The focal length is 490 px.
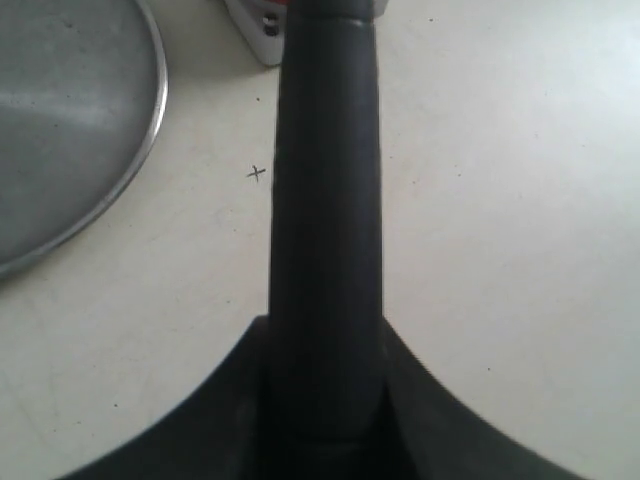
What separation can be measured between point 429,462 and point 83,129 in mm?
235

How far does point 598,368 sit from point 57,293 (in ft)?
0.872

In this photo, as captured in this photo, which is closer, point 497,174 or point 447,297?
point 447,297

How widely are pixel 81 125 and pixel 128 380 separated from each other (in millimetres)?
124

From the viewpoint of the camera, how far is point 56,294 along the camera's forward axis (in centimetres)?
22.1

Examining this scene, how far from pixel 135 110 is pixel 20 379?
0.131m

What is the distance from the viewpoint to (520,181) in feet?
0.930

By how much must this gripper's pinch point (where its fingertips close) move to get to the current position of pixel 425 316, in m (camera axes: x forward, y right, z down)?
(0.128, 0.052, 0.018)

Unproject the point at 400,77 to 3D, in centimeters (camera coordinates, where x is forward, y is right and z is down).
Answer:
(29.2, 4.9, -8.3)

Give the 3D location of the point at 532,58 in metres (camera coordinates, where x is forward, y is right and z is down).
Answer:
(0.314, 0.135, -0.101)

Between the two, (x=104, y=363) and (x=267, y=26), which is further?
(x=267, y=26)

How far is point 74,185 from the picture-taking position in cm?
23.2

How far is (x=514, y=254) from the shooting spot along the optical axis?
0.268m

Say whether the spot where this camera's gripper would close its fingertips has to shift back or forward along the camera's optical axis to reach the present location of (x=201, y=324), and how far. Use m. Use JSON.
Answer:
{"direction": "forward", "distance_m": 0.108}

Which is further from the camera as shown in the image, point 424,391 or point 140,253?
point 140,253

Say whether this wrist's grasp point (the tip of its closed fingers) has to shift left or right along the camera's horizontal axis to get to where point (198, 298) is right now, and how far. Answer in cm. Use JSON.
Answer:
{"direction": "left", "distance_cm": 5.8}

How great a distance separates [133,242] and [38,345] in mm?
58

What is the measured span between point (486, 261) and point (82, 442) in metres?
0.208

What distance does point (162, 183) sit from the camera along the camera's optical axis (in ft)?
0.807

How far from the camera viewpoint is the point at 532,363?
0.250 m

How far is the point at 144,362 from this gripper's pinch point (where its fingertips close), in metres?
0.130

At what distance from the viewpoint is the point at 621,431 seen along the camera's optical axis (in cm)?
24.6

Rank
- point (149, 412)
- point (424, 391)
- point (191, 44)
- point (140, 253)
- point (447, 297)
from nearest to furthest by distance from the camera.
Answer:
point (424, 391), point (149, 412), point (140, 253), point (447, 297), point (191, 44)

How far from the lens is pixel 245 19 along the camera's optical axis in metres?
0.262

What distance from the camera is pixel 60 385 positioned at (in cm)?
21.0

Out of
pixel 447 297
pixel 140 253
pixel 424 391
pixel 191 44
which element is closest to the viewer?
pixel 424 391

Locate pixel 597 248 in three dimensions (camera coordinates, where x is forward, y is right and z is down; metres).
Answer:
(0.278, 0.156, 0.017)
